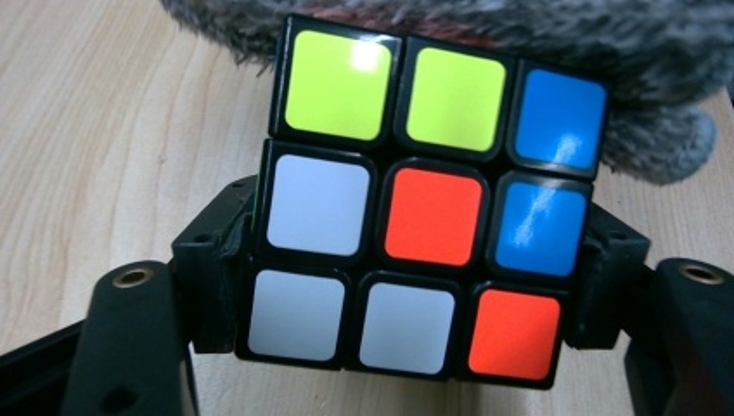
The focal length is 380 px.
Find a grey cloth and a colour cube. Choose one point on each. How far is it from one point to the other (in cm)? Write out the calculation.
Grey cloth: pixel (656, 44), depth: about 7.0 cm
Colour cube: pixel (431, 148), depth: about 6.8 cm
Gap across the image: about 4.7 cm
Depth gap = 7.0 - 6.8 = 0.2 cm
Total distance = sqrt(gap across the image^2 + depth gap^2) = sqrt(4.7^2 + 0.2^2) = 4.7 cm
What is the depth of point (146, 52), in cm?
18.4
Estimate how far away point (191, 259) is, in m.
0.07
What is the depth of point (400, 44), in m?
0.07
